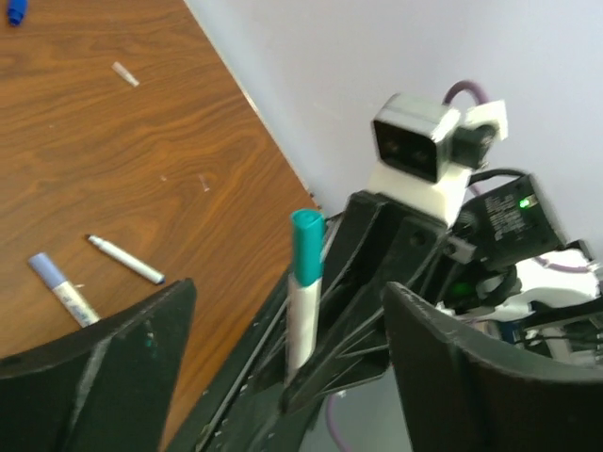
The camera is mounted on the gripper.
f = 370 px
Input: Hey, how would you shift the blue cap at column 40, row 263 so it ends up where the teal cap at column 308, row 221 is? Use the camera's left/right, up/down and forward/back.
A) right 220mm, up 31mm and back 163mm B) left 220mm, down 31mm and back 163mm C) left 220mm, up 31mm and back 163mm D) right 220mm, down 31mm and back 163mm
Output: A) right 220mm, up 31mm and back 163mm
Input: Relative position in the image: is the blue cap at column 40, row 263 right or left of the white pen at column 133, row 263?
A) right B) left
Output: B) left
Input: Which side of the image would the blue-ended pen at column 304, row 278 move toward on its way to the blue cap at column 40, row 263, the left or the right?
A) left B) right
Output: A) left
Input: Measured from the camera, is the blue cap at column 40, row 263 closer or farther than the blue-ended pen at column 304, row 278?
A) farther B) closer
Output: A) farther
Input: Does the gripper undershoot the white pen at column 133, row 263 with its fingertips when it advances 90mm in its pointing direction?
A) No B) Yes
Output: B) Yes
